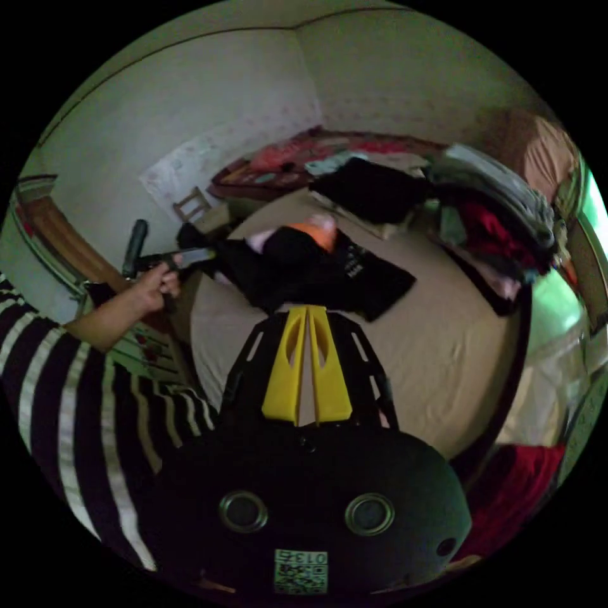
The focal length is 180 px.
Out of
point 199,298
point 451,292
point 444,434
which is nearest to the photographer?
point 444,434

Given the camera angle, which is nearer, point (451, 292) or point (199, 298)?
point (451, 292)

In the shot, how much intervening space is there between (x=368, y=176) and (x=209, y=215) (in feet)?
5.66

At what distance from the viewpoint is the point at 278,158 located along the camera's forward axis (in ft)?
4.04

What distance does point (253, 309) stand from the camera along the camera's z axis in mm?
483

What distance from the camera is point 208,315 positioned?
1.709 feet

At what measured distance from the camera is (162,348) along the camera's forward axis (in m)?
1.02

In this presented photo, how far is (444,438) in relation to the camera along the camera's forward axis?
0.24m

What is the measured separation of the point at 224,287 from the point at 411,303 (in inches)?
21.73

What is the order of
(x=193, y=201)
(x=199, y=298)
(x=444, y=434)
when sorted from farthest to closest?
1. (x=193, y=201)
2. (x=199, y=298)
3. (x=444, y=434)

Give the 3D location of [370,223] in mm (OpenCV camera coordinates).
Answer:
(206, -275, 513)

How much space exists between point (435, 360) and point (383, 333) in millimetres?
132

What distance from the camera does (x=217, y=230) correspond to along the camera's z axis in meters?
1.55

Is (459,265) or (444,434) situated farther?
(459,265)

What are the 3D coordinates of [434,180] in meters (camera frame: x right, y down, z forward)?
(0.315, -0.319, 0.300)

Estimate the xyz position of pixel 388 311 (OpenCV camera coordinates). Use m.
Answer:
(0.191, 0.005, 0.389)

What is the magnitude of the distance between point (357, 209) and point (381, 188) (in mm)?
121

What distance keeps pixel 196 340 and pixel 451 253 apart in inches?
32.28

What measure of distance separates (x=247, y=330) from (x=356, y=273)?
1.068 ft

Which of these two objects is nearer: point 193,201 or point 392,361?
point 392,361

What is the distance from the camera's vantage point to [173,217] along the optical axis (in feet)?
4.95

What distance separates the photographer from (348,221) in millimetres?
567

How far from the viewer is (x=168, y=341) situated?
46.10 inches
